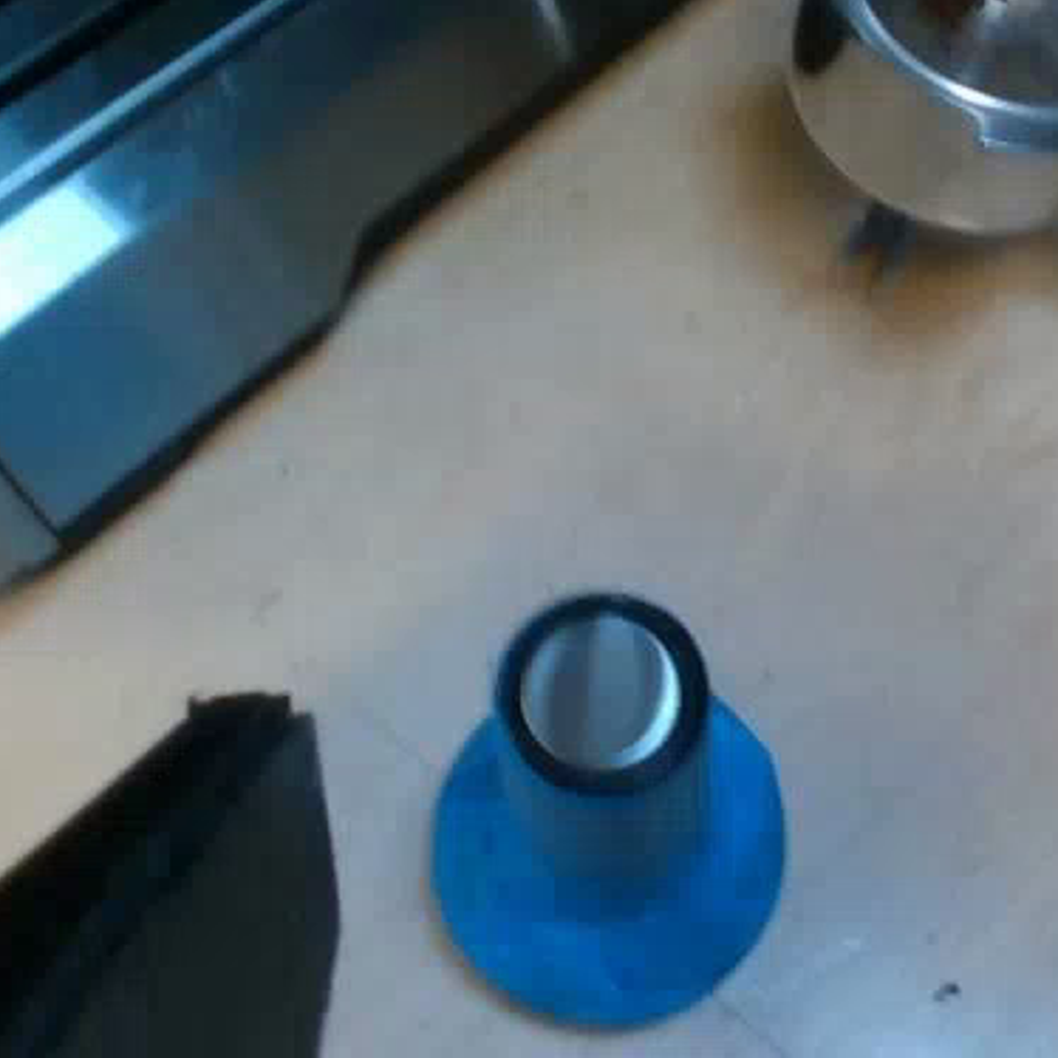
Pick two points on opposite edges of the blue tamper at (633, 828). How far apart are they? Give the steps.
Actual size ≈ 5.0 cm
Endpoints: (461, 746), (780, 898)
Size in pixels = √((780 − 461)² + (898 − 746)²) = 353 px
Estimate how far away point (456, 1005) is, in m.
0.242
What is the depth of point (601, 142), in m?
0.319
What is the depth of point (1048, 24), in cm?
28.0
